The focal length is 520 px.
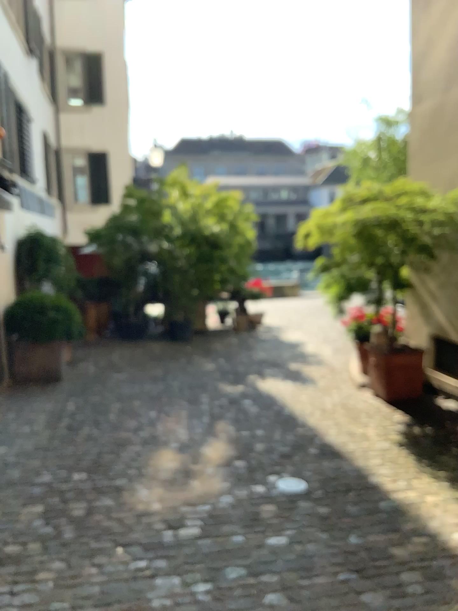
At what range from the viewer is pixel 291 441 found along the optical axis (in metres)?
4.28

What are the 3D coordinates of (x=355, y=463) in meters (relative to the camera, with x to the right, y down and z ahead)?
(0.91, 1.16, 3.76)

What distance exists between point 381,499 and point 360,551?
651mm

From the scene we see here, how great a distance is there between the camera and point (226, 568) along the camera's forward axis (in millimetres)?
2465

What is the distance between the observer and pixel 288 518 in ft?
9.69

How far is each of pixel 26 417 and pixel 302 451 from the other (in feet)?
8.75

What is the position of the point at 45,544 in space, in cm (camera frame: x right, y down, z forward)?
(-97, 126, 271)

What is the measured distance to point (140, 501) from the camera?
3.19 m

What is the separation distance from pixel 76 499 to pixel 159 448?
984 millimetres

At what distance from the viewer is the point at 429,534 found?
9.10 feet

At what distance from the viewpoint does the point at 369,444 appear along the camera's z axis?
4129 mm

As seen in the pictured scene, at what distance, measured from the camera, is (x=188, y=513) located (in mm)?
3029

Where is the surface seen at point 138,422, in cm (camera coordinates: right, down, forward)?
(-85, 111, 483)

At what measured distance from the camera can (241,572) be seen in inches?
95.4

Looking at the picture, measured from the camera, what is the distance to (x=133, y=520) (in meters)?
2.94
